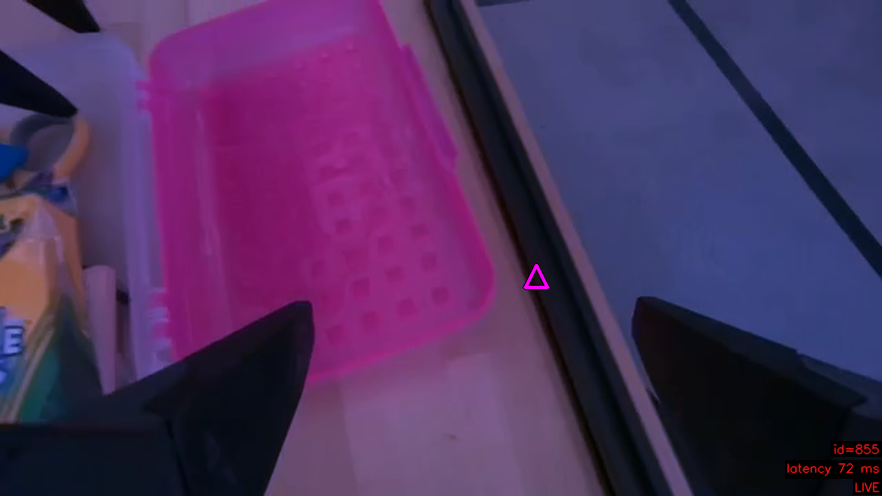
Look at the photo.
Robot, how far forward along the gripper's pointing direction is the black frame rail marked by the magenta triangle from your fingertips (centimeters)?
It's 10.0 cm.
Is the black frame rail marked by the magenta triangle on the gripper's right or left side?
Should be right.
